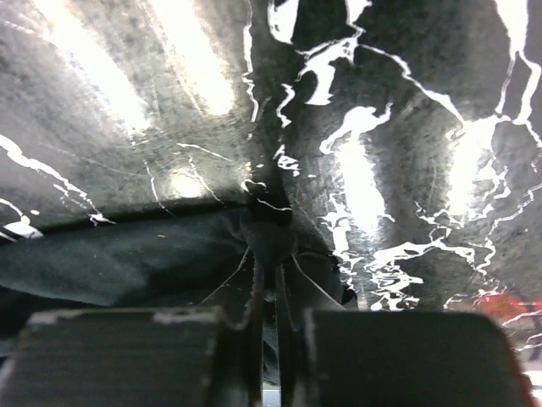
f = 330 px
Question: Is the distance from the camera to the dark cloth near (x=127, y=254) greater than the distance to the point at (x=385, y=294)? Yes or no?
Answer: No.

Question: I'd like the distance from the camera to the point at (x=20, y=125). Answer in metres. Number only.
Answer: 0.102

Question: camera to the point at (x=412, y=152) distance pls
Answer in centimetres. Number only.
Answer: 10.1

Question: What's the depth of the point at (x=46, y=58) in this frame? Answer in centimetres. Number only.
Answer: 8.3

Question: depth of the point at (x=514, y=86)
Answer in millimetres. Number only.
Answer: 81

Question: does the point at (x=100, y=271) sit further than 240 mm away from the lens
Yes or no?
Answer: No.

